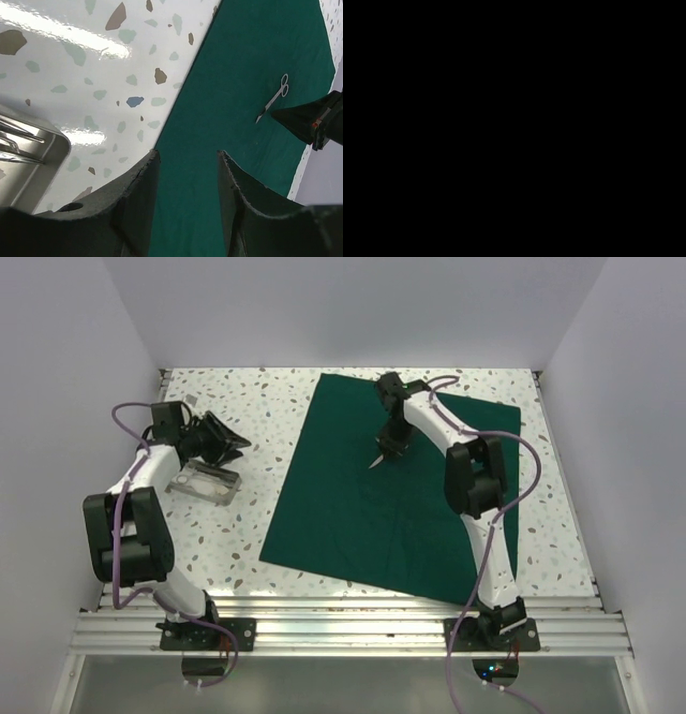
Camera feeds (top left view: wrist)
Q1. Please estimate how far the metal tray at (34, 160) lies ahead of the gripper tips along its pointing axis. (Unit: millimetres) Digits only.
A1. 15

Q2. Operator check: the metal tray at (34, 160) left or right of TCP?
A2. left

